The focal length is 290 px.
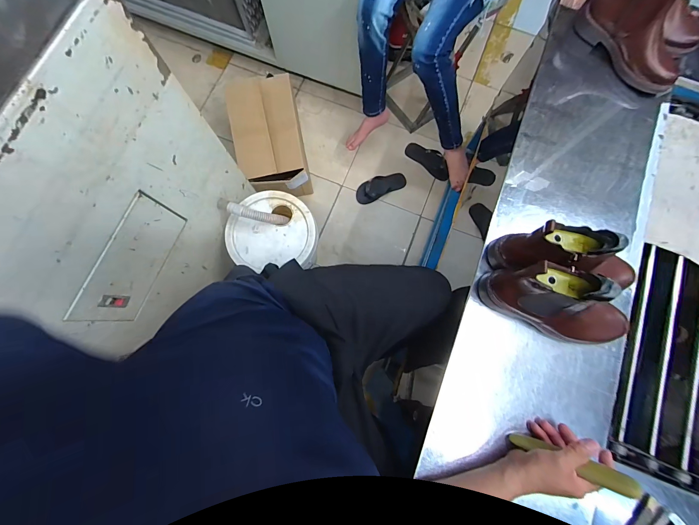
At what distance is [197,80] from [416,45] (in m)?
1.194

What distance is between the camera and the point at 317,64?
1.248 m

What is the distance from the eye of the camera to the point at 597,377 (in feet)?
1.773

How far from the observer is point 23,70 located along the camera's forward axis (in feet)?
1.271

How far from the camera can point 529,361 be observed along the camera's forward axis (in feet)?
1.770

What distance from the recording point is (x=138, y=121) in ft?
1.863

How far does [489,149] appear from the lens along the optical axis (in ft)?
3.719

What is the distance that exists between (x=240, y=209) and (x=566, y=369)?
907mm

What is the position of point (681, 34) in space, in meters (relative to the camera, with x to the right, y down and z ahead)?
(0.716, -0.492, 0.635)

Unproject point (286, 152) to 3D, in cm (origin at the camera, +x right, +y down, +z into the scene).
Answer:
(-25.2, -44.2, 118.4)

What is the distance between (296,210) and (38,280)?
2.138ft

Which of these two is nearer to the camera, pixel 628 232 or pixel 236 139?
pixel 628 232

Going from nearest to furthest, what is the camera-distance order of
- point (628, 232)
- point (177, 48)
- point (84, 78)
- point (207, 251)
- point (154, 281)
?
point (84, 78), point (628, 232), point (154, 281), point (207, 251), point (177, 48)

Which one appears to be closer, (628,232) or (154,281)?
(628,232)

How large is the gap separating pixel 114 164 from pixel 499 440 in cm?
86.4

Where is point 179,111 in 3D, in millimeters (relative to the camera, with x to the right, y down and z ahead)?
(-376, -333, 650)

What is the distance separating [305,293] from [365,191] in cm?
91.2

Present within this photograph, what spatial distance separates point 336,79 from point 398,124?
368 mm

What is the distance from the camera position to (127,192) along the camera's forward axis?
0.602 meters

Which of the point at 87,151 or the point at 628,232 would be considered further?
the point at 628,232

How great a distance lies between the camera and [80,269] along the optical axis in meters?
0.566

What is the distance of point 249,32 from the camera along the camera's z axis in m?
1.314

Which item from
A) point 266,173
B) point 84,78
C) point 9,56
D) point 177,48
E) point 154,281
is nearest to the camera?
point 9,56
